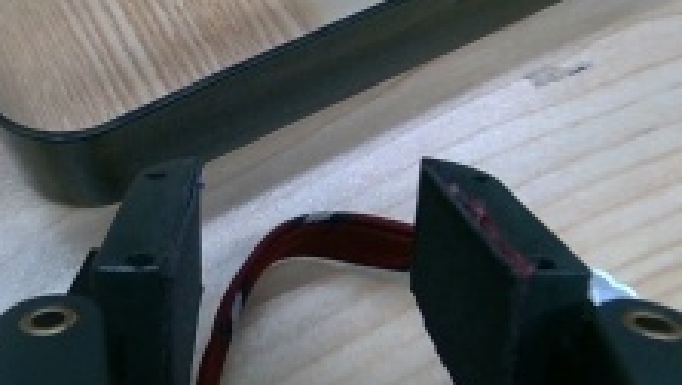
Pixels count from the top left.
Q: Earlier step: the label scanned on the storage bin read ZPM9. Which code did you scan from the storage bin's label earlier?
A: It was ZPM9.
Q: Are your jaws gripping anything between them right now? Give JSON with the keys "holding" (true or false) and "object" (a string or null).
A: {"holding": false, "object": null}
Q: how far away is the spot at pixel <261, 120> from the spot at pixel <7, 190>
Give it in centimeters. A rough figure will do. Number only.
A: 6
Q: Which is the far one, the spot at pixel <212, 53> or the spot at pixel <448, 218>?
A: spot at pixel <212, 53>
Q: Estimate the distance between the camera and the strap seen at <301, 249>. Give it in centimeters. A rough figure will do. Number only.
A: 14
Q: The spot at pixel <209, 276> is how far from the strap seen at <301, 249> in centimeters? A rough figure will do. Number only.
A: 2
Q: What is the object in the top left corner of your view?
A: It looks like a tray with a wood-grain surface and a dark raised rim.
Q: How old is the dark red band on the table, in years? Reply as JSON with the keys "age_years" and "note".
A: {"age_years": null, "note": "I can't tell the band's age from a photo"}
